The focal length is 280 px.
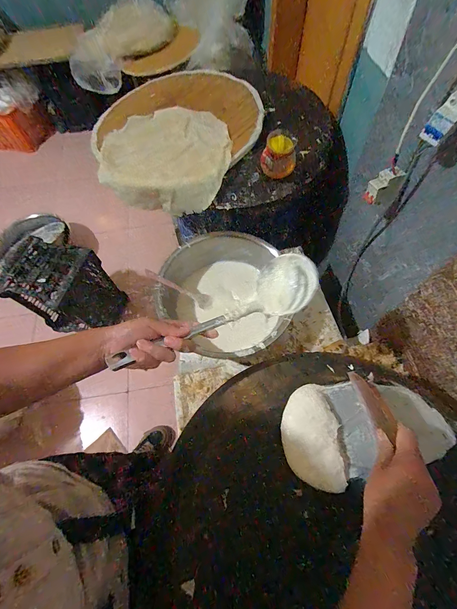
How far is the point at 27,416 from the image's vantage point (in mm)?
1206

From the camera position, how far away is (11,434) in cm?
116.9

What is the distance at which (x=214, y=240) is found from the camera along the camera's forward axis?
0.88 meters

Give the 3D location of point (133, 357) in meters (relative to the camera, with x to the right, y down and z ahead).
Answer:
(-0.133, 0.074, 0.394)

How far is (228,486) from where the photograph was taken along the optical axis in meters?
0.45

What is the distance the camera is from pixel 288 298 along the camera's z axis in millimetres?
497

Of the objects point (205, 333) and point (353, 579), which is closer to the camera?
point (353, 579)

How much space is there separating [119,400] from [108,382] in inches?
3.86

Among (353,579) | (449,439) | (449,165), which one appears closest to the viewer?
(353,579)

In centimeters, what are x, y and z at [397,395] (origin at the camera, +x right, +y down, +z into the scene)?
(29.5, 15.9, 49.0)

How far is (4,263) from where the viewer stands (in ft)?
3.80

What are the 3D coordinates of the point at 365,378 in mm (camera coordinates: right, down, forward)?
(245, 131, 502)

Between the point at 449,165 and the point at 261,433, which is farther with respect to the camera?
the point at 449,165

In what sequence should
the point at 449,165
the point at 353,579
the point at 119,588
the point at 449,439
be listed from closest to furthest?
the point at 353,579, the point at 119,588, the point at 449,439, the point at 449,165

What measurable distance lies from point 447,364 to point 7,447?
61.35 inches

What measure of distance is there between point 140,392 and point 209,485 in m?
0.95

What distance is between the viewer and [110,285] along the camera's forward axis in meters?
1.34

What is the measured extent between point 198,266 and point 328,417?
2.019 ft

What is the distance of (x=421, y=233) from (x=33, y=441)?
5.168ft

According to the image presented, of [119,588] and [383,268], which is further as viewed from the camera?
[383,268]

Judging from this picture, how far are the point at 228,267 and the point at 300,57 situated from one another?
64.0 cm

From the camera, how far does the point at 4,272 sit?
113.6 centimetres

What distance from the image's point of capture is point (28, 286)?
1.12m
